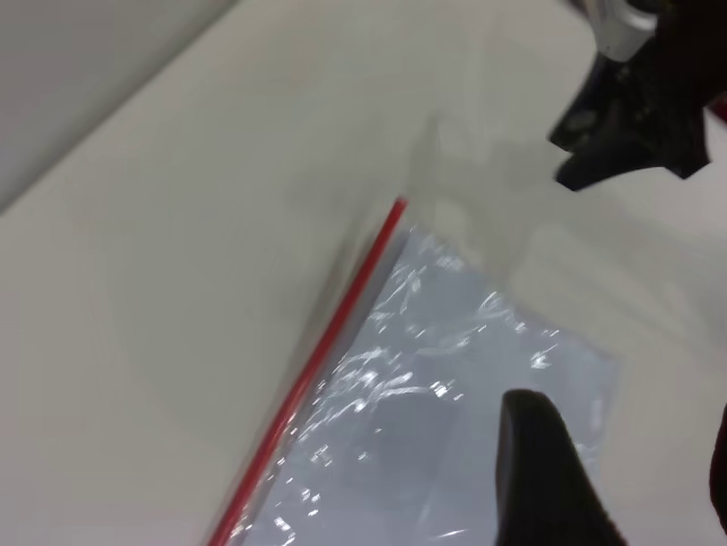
Need depth of the zipper @ (x=328, y=341) from the camera. It may not be in the frame, in which case answer absent.
Answer: Around 0.492 m.
Please give distance of the spot at pixel (x=309, y=58) from the bag @ (x=454, y=421). It may not be in the frame, in which case answer absent.
Answer: Around 0.322 m.
what is distance of the spot at pixel (x=458, y=393) to the camera
Answer: Around 0.529 m.
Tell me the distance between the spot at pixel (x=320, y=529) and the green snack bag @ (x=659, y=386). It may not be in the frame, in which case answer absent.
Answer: absent
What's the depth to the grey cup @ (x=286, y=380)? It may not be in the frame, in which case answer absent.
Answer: absent
